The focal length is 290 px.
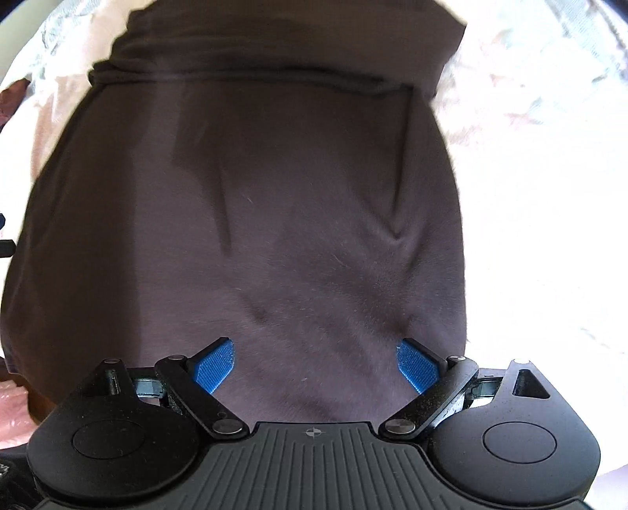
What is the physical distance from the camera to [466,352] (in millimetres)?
149

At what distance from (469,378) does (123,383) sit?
10.3 centimetres

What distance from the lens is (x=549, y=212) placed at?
0.16 m

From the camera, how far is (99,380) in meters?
0.07

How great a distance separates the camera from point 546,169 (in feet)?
0.53

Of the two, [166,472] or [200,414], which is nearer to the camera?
[166,472]

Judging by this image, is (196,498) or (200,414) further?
(200,414)

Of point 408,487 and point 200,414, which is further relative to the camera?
point 200,414

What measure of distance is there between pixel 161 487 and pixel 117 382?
46 mm

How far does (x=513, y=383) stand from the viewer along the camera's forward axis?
6.6 centimetres

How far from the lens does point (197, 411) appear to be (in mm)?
64

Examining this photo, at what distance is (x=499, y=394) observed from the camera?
0.06 meters

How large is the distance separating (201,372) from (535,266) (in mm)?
200

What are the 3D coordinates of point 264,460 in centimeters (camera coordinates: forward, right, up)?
(4.8, -0.8, -3.6)

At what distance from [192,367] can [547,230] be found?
227 mm

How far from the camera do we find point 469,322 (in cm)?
15.1

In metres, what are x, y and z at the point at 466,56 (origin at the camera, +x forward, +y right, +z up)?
(0.181, 0.143, 0.197)

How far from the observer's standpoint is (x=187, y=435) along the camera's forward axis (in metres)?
0.05

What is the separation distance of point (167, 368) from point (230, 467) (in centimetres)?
5.1

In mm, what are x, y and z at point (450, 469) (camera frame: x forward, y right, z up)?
(41, 27, -37)
